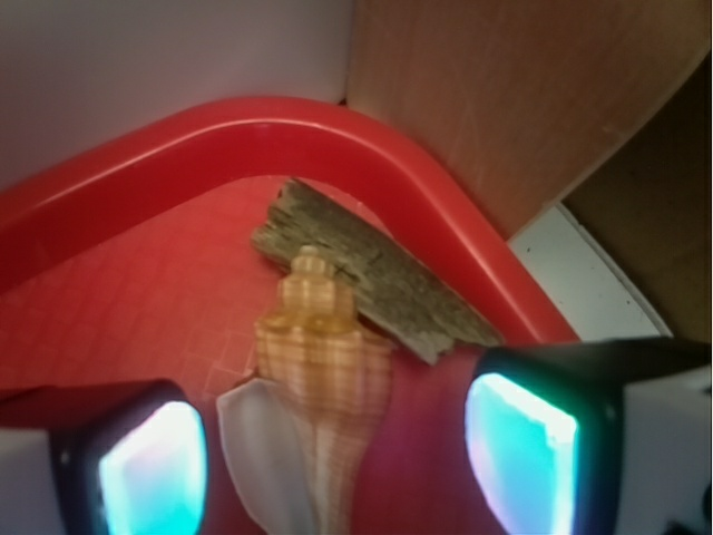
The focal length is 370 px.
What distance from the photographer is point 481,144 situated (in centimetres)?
8.4

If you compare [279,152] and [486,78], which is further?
[279,152]

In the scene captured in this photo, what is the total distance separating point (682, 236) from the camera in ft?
0.291

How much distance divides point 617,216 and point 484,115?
5.8cm

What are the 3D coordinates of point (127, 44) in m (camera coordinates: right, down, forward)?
(-0.050, -0.054, 0.081)

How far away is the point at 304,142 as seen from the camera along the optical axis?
10.5 centimetres

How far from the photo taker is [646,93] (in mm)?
51

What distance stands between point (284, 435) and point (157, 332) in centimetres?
4.9

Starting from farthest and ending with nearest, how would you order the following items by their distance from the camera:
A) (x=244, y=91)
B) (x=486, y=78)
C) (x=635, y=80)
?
(x=244, y=91) > (x=486, y=78) > (x=635, y=80)

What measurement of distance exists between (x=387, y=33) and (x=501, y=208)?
2.13 inches

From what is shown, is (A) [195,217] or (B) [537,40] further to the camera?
(A) [195,217]

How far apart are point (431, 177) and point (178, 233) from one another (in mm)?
73

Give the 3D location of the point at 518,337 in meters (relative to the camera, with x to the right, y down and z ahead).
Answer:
(0.041, 0.015, 0.082)

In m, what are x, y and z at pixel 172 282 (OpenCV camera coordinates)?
(-0.046, 0.003, 0.101)

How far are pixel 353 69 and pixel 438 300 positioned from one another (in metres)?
0.077

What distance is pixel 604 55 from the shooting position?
5.4cm

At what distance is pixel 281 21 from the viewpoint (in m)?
0.094

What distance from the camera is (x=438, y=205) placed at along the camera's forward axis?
0.299ft

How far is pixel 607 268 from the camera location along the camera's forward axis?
0.111 meters

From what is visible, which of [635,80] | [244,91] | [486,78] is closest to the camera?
[635,80]

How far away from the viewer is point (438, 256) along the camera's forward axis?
0.094 m

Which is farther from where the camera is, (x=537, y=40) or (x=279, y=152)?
(x=279, y=152)
